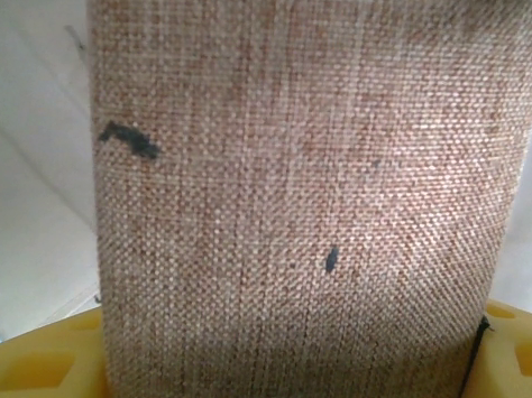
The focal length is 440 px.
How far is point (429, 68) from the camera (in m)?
0.053
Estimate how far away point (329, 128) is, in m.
0.053
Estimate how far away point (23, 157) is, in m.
0.187
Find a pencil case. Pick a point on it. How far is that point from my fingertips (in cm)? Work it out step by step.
Where the fingertips would meet: at (283, 321), depth ~ 9.4 cm
Pencil case: at (328, 173), depth ~ 5.5 cm
Ahead = object depth - fingertip depth = 5.5 - 9.4 = -3.9 cm
Right of the fingertips ~ 0.5 cm
Down from the fingertips ~ -3.3 cm
Straight-line distance = sqrt(ahead**2 + right**2 + down**2) = sqrt((-3.9)**2 + 0.5**2 + (-3.3)**2) = 5.1 cm
